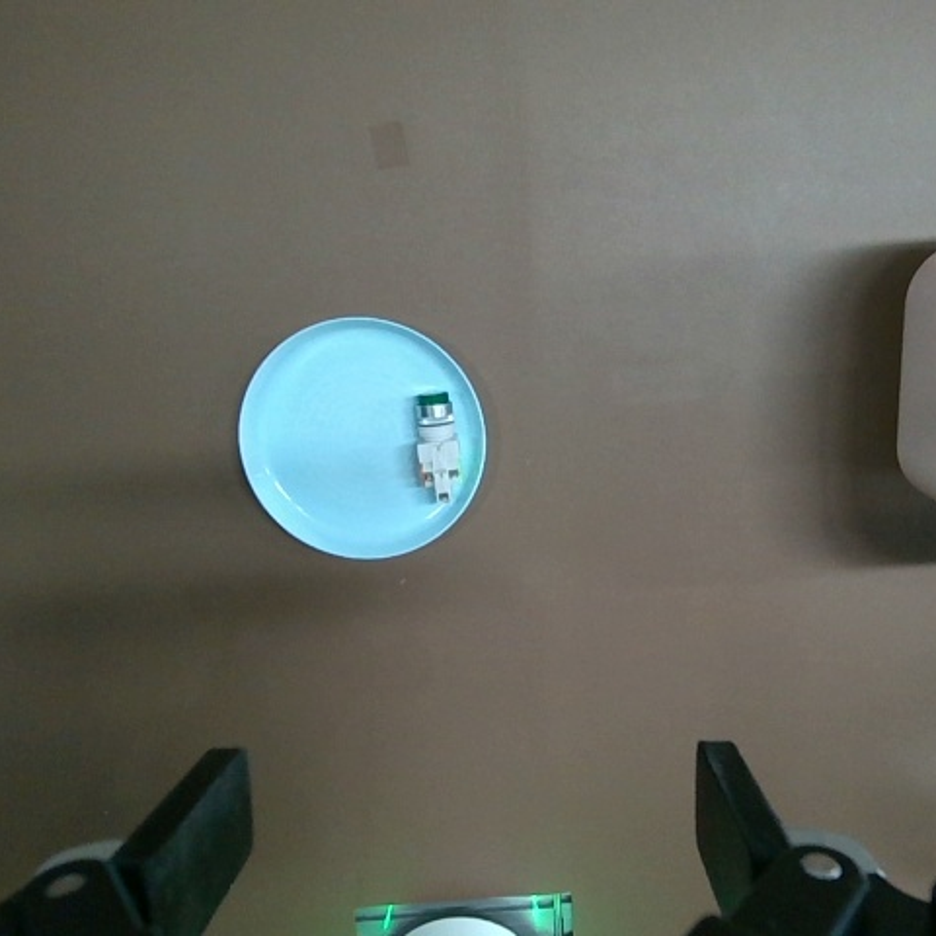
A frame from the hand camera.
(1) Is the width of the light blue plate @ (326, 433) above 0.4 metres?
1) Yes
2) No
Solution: 2
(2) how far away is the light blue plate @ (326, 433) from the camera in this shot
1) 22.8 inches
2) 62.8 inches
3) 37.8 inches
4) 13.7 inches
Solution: 1
